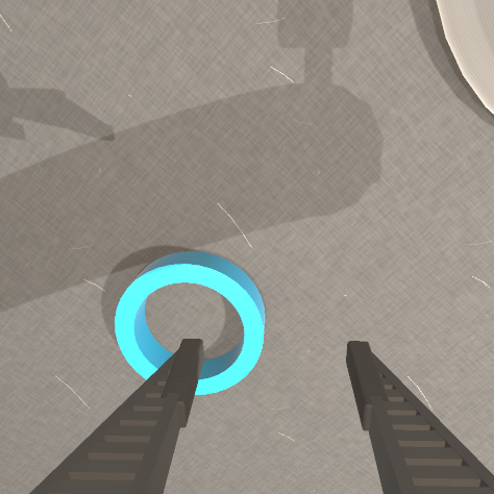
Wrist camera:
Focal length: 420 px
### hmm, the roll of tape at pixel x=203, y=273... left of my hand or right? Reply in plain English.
The roll of tape? left.

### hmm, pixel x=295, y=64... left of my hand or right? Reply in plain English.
Pixel x=295, y=64? right.

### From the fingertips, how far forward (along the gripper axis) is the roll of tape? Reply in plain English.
Something like 14.9 centimetres.

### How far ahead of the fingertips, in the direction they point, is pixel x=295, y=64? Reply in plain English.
17.6 centimetres from the fingertips.

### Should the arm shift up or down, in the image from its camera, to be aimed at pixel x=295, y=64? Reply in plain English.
Up, in the image.

